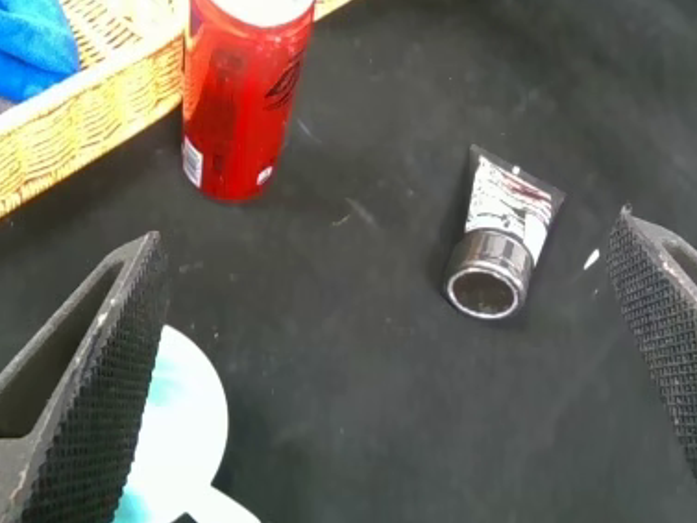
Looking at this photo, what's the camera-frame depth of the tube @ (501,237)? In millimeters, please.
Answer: 354 millimeters
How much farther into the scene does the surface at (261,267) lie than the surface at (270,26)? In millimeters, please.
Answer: 99 millimeters
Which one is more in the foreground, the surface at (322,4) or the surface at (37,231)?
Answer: the surface at (37,231)
